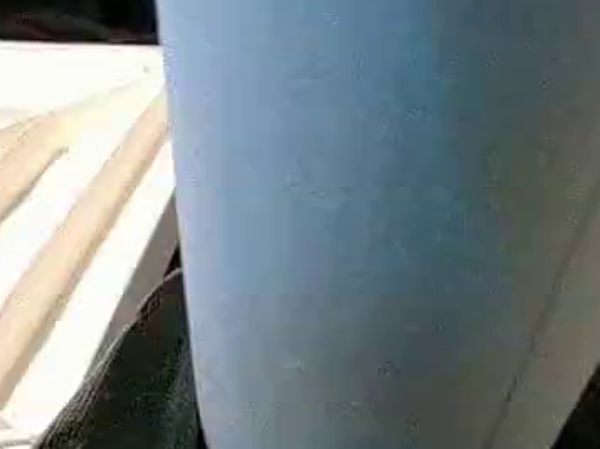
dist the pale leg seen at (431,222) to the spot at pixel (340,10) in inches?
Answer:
0.6
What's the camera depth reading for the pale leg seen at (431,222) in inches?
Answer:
1.8
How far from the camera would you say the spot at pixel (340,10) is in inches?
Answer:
1.6
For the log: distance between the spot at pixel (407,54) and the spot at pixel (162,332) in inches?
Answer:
2.0
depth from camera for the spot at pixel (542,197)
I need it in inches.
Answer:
1.8
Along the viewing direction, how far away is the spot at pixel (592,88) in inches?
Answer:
1.7
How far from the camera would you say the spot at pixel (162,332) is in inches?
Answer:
3.2
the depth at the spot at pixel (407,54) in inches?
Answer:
1.7
